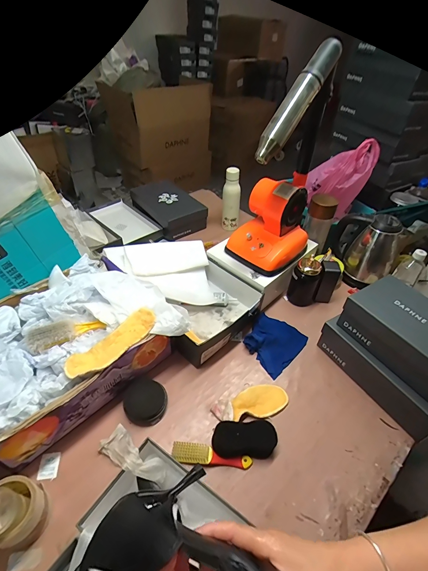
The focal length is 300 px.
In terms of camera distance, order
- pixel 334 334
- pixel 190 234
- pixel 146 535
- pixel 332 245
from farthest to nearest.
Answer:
pixel 190 234 > pixel 332 245 > pixel 334 334 > pixel 146 535

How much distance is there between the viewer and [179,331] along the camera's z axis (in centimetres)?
65.3

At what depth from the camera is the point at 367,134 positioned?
1.07 m

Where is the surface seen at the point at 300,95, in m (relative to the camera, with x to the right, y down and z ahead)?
(0.177, -0.387, 0.610)

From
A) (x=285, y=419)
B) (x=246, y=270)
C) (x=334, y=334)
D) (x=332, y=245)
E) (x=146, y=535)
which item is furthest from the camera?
(x=332, y=245)

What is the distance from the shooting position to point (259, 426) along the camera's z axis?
0.62 metres

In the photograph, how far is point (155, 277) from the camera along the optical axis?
2.746 ft

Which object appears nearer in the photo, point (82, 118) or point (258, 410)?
point (258, 410)

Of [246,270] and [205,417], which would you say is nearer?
[205,417]

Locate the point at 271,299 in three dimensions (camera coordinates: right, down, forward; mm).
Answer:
(181, 44, 936)

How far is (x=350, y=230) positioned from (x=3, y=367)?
41.68 inches

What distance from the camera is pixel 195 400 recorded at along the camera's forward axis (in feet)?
2.26

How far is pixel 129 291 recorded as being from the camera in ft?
2.27

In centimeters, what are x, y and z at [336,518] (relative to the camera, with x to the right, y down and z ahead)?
(21.8, 41.7, 53.4)

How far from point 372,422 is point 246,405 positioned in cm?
28.3

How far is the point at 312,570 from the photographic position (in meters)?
0.27

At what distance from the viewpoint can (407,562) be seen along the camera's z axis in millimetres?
287

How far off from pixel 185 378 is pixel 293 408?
25.9cm

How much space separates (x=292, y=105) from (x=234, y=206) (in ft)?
1.74

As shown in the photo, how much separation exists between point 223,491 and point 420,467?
76.2 cm

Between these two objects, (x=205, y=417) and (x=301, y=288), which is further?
(x=301, y=288)

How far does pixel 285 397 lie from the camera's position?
69.3cm

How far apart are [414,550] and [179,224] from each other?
1.00 meters
